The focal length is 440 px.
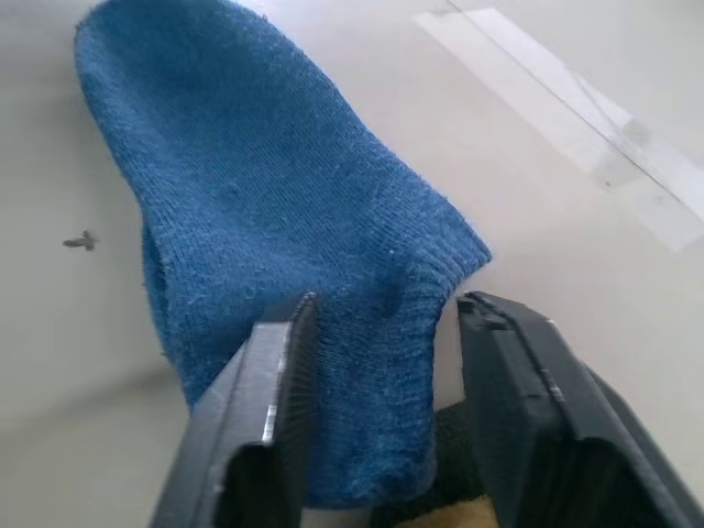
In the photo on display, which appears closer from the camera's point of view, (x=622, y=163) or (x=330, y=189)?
(x=330, y=189)

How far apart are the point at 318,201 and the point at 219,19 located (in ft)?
0.247

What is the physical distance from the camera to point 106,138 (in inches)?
4.94

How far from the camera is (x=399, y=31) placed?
23.2 centimetres

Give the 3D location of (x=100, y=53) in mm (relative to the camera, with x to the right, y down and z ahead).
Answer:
(-81, -70, 142)

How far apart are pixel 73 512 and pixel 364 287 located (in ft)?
0.254

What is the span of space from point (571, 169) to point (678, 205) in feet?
0.157

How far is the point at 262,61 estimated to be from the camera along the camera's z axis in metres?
0.139

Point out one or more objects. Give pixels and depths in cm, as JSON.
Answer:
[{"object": "cuff", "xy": [425, 288], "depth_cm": 10.0}]

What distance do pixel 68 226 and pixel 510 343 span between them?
12.6cm

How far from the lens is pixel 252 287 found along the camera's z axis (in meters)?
0.099

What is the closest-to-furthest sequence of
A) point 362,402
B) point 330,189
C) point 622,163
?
point 362,402 → point 330,189 → point 622,163

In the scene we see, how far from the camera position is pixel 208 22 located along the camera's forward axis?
143mm

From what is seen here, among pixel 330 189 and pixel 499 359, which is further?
pixel 330 189

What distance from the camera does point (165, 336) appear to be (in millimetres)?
98

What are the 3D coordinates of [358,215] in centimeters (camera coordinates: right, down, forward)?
(0.3, -1.3, 11.6)

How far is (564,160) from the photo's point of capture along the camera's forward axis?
189 mm

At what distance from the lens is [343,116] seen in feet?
0.433
